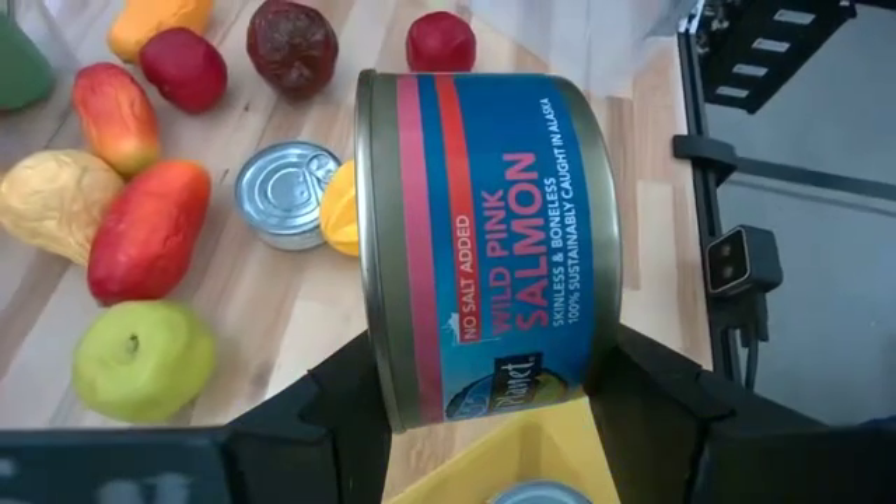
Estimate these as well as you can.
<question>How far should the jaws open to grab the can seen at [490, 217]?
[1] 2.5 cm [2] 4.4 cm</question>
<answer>2</answer>
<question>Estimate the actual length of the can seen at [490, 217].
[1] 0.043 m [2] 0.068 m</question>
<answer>2</answer>
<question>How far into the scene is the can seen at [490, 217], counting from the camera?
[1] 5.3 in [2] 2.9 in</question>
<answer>2</answer>
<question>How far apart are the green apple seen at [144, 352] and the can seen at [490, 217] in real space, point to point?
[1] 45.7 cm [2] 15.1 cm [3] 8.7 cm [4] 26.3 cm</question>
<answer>4</answer>
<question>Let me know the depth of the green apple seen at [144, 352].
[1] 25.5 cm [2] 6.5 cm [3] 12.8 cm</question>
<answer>1</answer>
